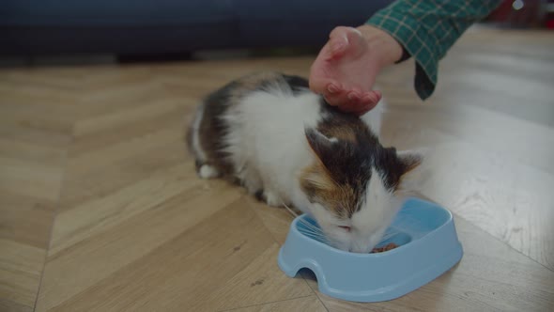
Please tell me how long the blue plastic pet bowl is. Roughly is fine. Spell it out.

One hundred seventy-two millimetres

